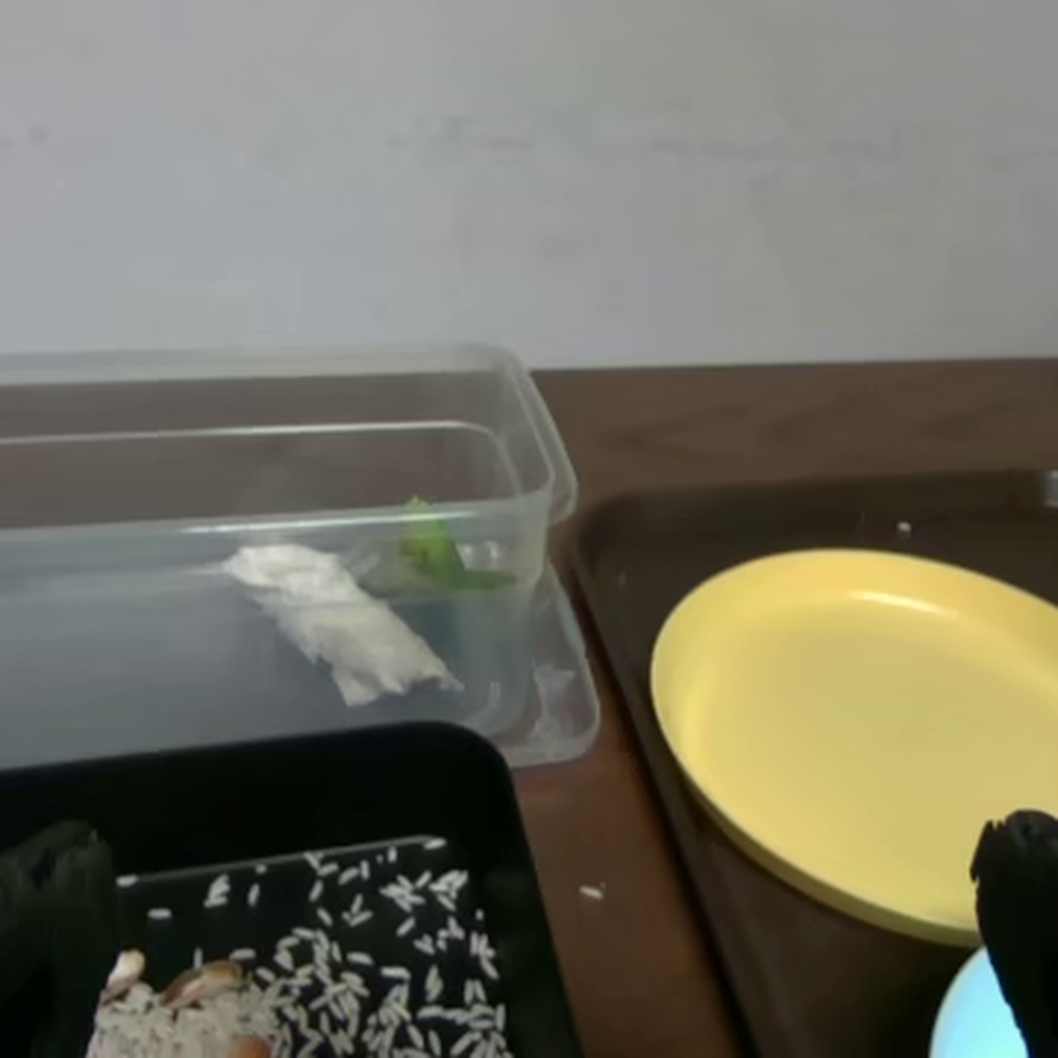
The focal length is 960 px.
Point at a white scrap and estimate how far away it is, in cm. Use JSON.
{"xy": [342, 627], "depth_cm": 29.3}
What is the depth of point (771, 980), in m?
0.262
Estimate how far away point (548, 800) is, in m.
0.313
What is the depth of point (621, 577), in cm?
42.1
